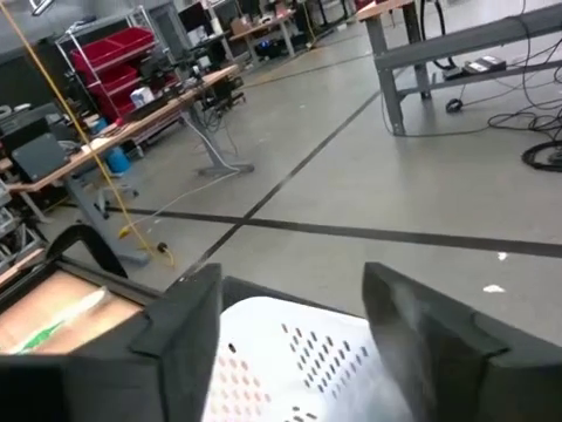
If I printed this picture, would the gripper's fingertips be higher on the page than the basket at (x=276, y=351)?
Yes

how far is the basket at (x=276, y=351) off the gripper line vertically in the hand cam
Down by 12.0 centimetres

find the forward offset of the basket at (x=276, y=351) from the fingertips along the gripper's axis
11.0 centimetres

